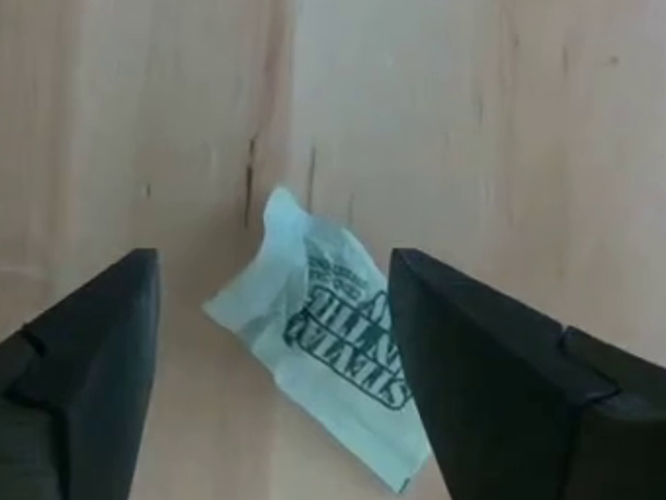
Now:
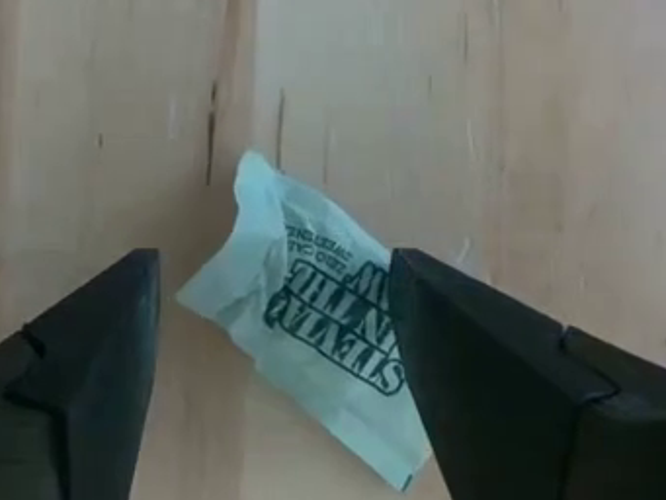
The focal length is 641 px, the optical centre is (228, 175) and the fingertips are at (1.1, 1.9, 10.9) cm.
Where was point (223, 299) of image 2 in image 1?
[246, 316]
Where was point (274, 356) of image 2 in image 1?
[291, 371]
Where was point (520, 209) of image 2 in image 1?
[526, 253]
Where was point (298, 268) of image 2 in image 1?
[317, 294]
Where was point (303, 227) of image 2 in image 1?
[323, 257]
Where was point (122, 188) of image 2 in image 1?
[164, 223]
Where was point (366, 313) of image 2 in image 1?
[378, 338]
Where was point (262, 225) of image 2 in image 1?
[286, 252]
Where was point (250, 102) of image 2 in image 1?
[286, 151]
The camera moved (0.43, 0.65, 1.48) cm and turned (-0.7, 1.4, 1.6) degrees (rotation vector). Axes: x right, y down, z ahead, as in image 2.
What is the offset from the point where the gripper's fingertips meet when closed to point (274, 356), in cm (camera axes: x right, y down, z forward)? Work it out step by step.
Same point in image 1: (291, 371)
Lens distortion: small
With the camera's turn undone = (291, 371) rotated by (0.7, -1.4, -1.6) degrees = (280, 360)
Parallax in x = 280 - 274 = 6 px, too small to triangulate
Depth by eye ~ 10.7 cm
Right of the camera = (x - centre x) * depth / focal length = (274 - 228) * 10.7 / 641 = 0.8 cm
Down from the camera = (y - centre y) * depth / focal length = (356 - 175) * 10.7 / 641 = 3.0 cm
From the fingertips = (right, down, depth) - fingertips = (0.8, 3.0, 10.7) - (1.1, 1.9, 10.9) = (-0.3, 1.1, -0.2) cm
If I closed now, would that point be between the fingertips? maybe
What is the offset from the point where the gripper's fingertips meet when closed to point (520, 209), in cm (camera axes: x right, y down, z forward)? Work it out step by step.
Same point in image 1: (526, 253)
Lens distortion: small
With the camera's turn undone = (526, 253) rotated by (0.7, -1.4, -1.6) degrees = (509, 236)
Parallax in y = 236 - 209 = 27 px
Pixels from centre = 236 - 175 = 61 px
Depth = (focal length * move down - pixels from centre * move ahead) / parallax = (641 * 0.65 - 61 * 1.48) / 27 = (416.65 - 90.28) / 27 = 326.37 / 27 = 12.1 cm
Right of the camera = (x - centre x) * depth / focal length = (520 - 228) * 12.1 / 641 = 5.5 cm
Down from the camera = (y - centre y) * depth / focal length = (209 - 175) * 12.1 / 641 = 0.6 cm
From the fingertips = (right, down, depth) - fingertips = (5.5, 0.6, 12.1) - (1.1, 1.9, 10.9) = (4.4, -1.3, 1.2) cm
If I closed now, would that point be between the fingertips? no
